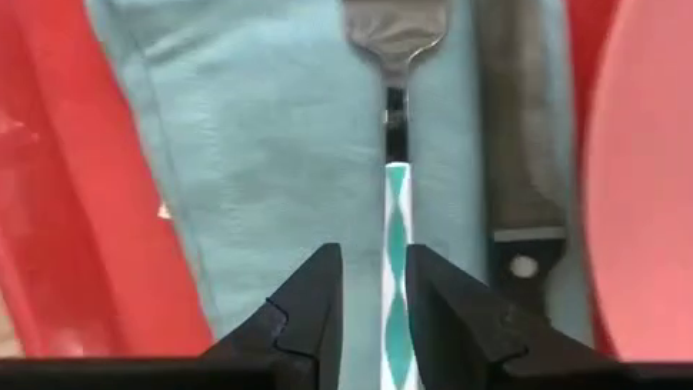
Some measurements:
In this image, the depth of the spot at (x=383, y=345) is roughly 14.6 centimetres.
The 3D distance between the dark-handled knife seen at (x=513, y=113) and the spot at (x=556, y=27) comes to 2.4 centimetres.
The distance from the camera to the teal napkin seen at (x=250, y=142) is 13.7 centimetres.
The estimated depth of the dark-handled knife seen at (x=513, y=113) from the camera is 12.7 centimetres.
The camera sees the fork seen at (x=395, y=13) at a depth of 12.7 centimetres.
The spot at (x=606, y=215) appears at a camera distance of 13.4 centimetres.
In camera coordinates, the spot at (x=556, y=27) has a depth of 12.1 centimetres.
